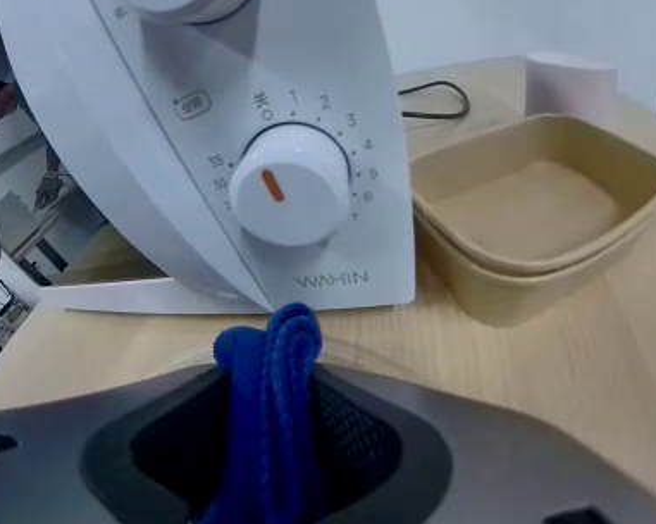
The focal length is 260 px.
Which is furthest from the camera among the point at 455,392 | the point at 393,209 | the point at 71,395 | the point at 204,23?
the point at 71,395

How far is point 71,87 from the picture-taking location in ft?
0.14

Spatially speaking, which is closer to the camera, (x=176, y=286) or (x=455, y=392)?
(x=455, y=392)

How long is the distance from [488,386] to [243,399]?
0.364 feet

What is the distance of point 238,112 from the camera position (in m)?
0.07

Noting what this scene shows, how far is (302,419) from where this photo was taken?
0.09m

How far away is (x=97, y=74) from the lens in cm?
4.8

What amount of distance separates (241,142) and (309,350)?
0.08 meters

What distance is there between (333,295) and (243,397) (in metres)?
0.07

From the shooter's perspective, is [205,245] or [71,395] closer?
[205,245]

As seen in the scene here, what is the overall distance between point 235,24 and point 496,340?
0.566 feet

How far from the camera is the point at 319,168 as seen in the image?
0.07 m

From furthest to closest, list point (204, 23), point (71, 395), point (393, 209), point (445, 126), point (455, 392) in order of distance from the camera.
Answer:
point (445, 126), point (71, 395), point (455, 392), point (393, 209), point (204, 23)

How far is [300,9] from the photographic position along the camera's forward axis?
0.166 feet

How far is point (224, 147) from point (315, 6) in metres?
0.05

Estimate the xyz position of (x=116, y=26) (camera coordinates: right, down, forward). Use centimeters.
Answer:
(-6.3, -7.5, 4.6)

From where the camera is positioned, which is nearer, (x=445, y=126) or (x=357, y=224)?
(x=357, y=224)

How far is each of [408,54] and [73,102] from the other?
0.83 m

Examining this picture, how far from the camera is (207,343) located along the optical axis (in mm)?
167

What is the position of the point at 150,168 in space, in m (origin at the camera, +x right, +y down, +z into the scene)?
(-0.059, -0.032, 0.072)

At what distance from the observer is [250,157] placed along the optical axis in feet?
0.23

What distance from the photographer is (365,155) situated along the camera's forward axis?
3.25 inches

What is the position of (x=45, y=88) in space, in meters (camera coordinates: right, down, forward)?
(-0.086, -0.055, 0.041)
